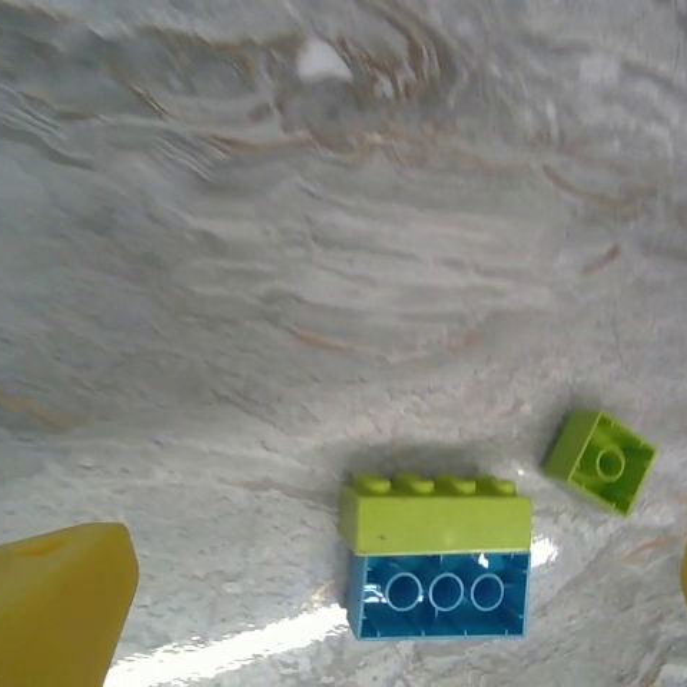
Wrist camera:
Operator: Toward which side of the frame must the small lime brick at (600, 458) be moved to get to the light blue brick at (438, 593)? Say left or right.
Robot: Left
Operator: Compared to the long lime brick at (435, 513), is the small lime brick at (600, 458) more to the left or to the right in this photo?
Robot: Right
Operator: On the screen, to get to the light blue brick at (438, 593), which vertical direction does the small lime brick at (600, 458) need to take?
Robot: Down
